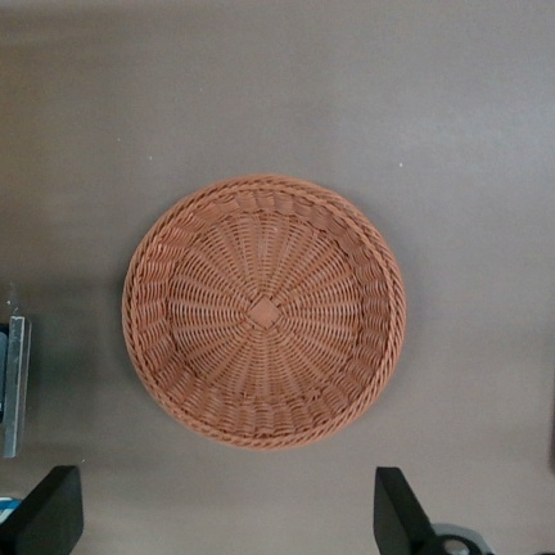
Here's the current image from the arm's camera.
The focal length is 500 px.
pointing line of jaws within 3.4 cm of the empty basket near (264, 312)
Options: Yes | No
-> Yes
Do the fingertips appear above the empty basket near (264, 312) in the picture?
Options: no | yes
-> no
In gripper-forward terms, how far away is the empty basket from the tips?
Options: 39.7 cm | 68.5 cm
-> 39.7 cm
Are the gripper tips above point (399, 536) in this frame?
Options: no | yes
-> yes
